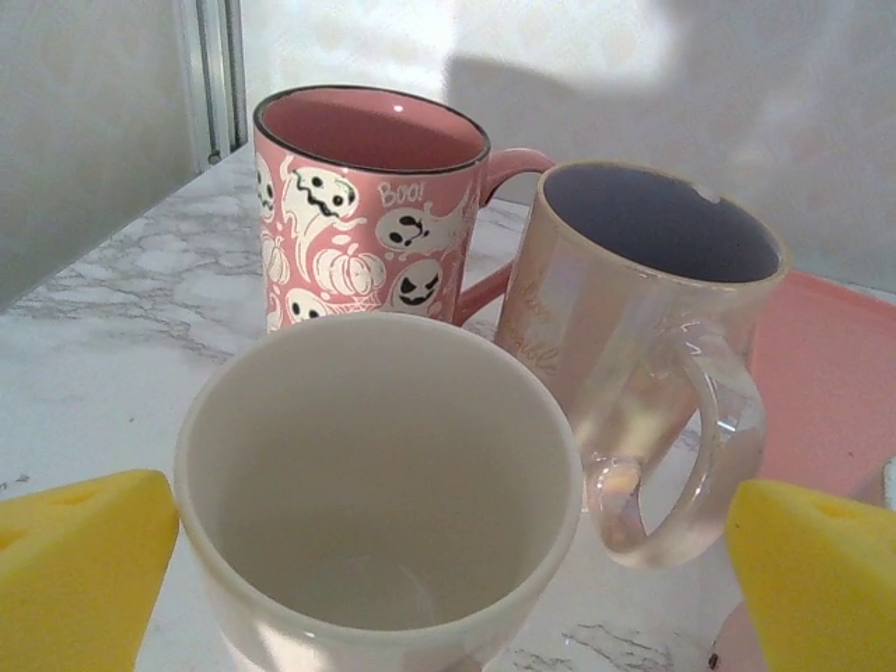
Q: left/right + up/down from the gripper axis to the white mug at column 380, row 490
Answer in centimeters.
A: It's 2.0 centimeters to the left and 4.1 centimeters down in the gripper's frame.
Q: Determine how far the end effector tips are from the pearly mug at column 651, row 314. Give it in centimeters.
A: I'd put it at 9.4 centimeters.
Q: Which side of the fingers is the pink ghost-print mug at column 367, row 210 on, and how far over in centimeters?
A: Probably 2.9 centimeters to the left.
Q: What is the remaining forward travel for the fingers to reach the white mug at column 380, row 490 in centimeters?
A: Around 4.3 centimeters forward.
